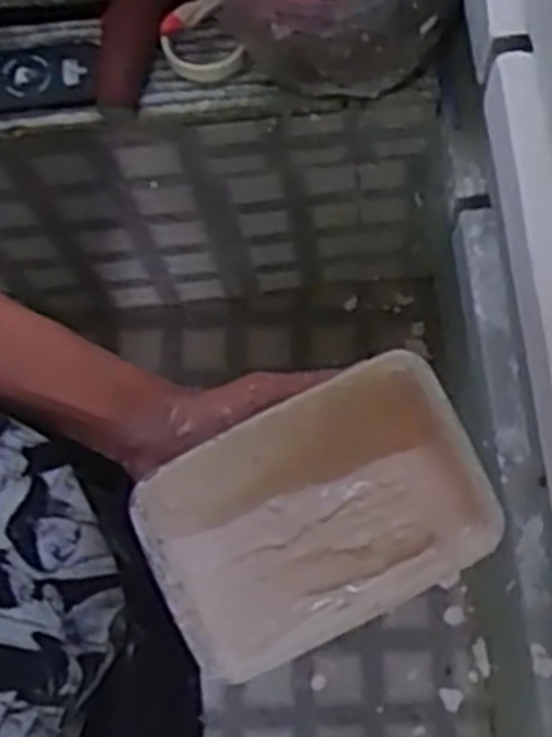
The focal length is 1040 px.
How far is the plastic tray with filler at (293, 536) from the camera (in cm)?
53.5
